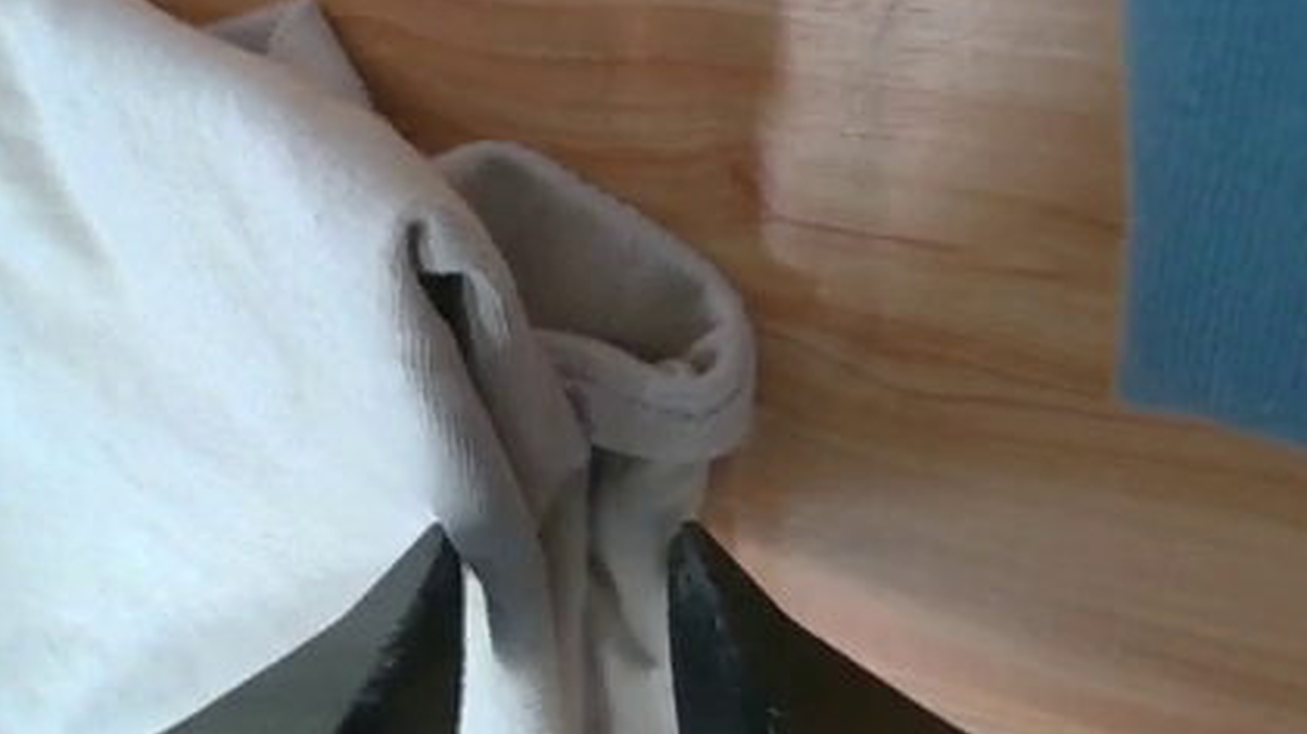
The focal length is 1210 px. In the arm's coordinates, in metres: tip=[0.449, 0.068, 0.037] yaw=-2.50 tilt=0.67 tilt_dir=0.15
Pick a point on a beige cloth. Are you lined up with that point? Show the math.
Beige cloth: pixel (54, 272)
Spot straight below the gripper: (568, 548)
Offset right in the image ≈ -0.093 m
Offset up in the image ≈ 0.013 m
Image right, in the arm's axes = (cos(yaw), sin(yaw)) = (cos(-2.50), sin(-2.50)) = (-0.801, -0.598)
Image up, in the arm's axes = (-sin(yaw), cos(yaw)) = (0.598, -0.801)
Move = offset right × image right + offset up × image up = -0.093 × (-0.801, -0.598) + 0.013 × (0.598, -0.801) = (0.082, 0.045) m
Target = tip + move = (0.449, 0.068) + (0.082, 0.045) = (0.531, 0.113) m
Distance to move = √(0.082² + 0.045²) = 0.094 m
Lined up (within 0.02 m)? 0.094 ≥ 0.02, so no
